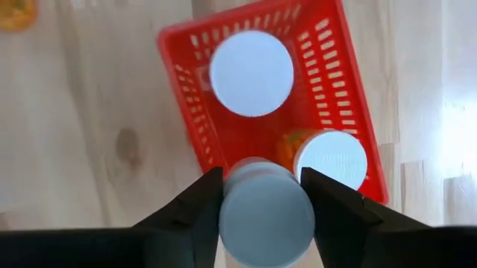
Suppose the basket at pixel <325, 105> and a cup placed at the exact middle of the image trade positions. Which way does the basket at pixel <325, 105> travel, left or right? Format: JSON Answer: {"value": "left"}
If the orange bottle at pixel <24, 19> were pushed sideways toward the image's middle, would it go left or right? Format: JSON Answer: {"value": "right"}
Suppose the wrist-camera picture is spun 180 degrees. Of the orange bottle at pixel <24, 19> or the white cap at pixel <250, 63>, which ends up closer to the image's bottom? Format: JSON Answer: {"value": "the orange bottle"}
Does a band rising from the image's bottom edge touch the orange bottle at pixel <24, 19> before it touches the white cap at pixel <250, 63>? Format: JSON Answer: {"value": "no"}
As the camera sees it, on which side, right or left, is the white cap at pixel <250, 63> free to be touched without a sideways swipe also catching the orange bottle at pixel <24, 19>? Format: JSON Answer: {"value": "right"}
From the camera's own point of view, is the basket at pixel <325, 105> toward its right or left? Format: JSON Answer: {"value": "right"}
